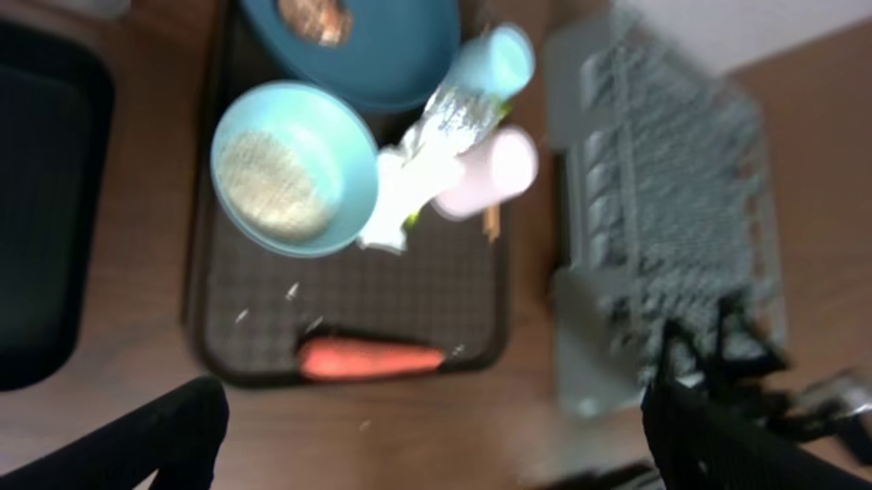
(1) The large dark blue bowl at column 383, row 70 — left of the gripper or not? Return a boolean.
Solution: true
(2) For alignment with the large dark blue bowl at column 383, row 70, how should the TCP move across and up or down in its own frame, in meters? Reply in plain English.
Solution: To center the large dark blue bowl at column 383, row 70 on the tool axis, the gripper moves 0.052 m to the left and 0.039 m up.
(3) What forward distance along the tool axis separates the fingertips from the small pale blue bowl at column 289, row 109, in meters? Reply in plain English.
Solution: Projected onto the approach axis, the distance from the fingertips to the small pale blue bowl at column 289, row 109 comes to 0.259 m.
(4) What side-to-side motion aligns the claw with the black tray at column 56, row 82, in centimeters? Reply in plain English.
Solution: The lateral move that lines the hand up with the black tray at column 56, row 82 is 22.9 cm to the left.
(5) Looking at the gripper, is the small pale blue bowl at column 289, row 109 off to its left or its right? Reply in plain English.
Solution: To line up with the small pale blue bowl at column 289, row 109, the gripper must shift left.
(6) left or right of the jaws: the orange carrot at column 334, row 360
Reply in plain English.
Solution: The side of the gripper that the orange carrot at column 334, row 360 is on is the left.
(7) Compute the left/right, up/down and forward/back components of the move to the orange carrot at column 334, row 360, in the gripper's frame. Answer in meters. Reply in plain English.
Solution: The hand-frame displacement from the fingertips to the orange carrot at column 334, row 360 is 0.077 m to the left, 0.146 m down and 0.184 m forward.
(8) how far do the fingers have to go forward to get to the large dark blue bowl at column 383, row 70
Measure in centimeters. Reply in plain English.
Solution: Counting only the direction the gripper points, the large dark blue bowl at column 383, row 70 is ahead of the jaw tips by 36.5 cm.
